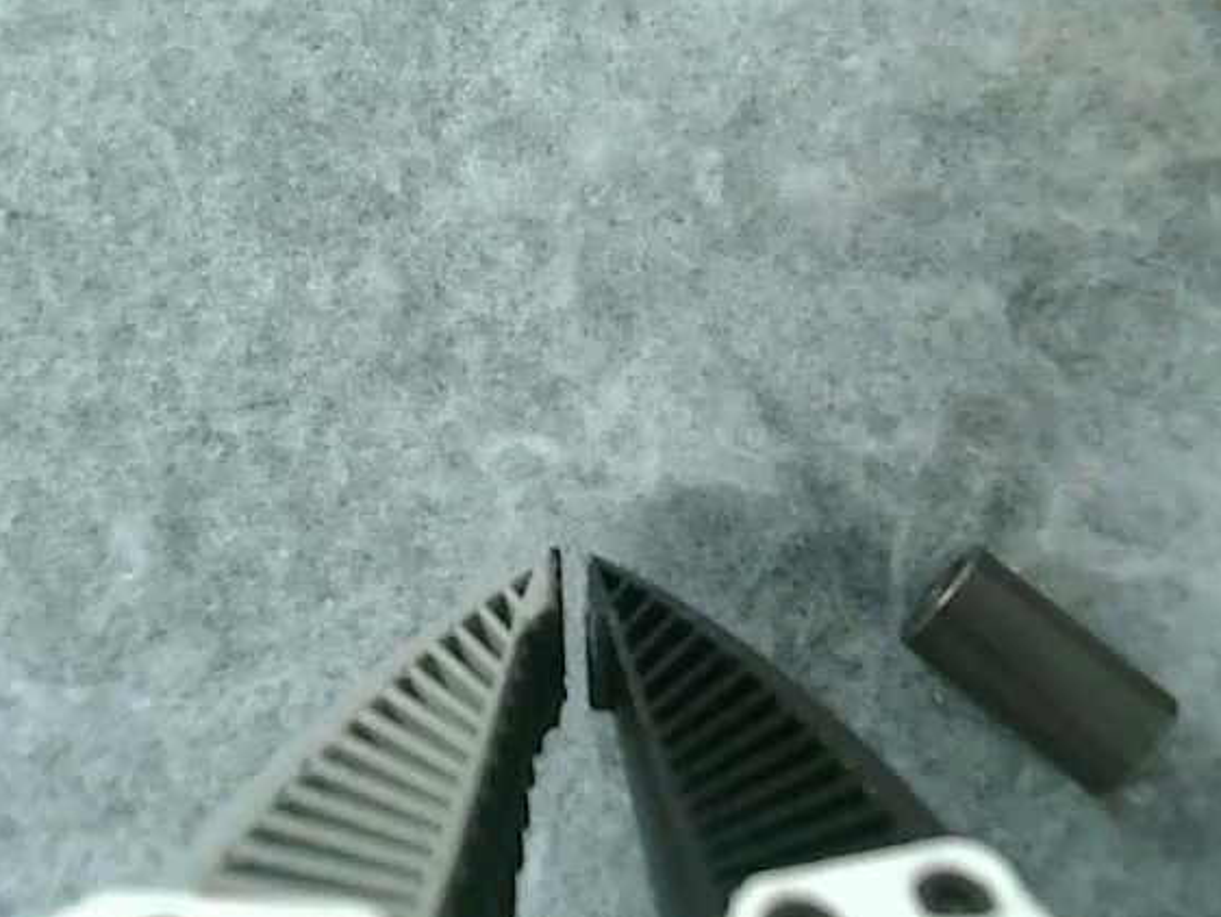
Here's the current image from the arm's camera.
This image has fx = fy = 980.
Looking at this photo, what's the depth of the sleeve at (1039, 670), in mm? 126
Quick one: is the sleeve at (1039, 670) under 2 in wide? yep
